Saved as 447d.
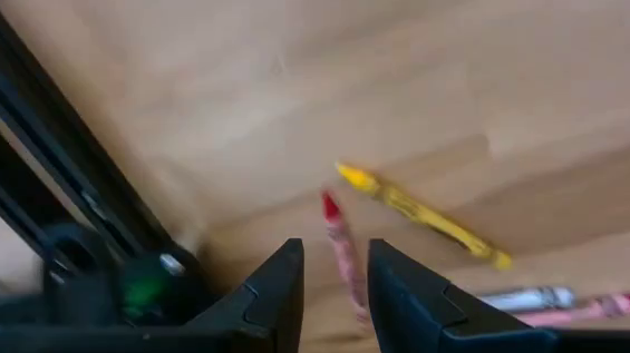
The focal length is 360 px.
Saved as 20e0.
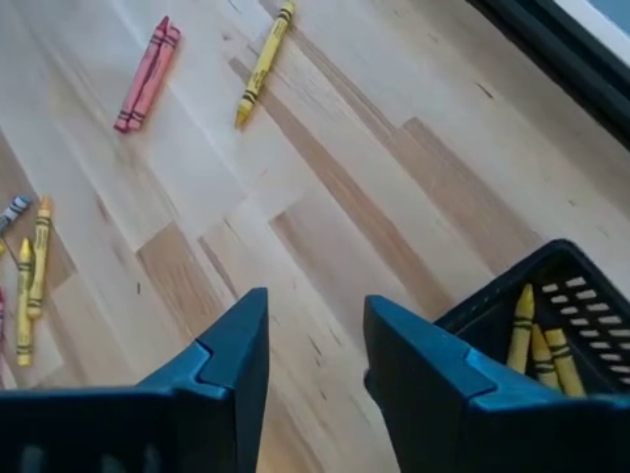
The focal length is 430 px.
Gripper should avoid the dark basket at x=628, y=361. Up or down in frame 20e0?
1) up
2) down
1) up
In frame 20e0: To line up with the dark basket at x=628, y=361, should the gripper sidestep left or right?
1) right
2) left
1) right
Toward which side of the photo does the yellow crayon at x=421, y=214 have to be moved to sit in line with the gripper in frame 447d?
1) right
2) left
2) left
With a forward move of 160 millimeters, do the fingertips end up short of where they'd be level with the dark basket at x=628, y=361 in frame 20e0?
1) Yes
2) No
2) No
